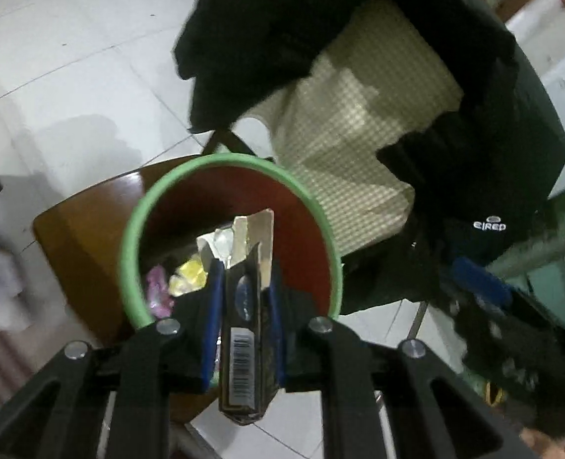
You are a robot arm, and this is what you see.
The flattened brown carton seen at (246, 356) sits one hundred millimetres from the camera.
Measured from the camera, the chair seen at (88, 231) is four hundred twenty-nine millimetres away.
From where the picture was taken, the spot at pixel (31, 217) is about six hundred ninety-two millimetres away.
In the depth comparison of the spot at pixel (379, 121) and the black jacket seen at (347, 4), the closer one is the black jacket seen at (347, 4).
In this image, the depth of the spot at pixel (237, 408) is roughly ninety-four millimetres.
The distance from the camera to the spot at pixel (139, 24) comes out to one thousand one hundred six millimetres.
